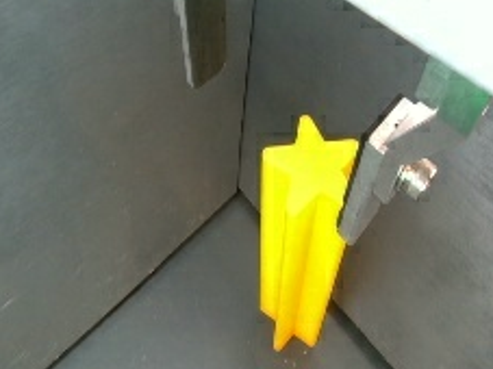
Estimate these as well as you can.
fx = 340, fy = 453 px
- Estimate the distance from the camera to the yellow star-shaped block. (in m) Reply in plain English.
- The range from the camera to the yellow star-shaped block is 0.175 meters.
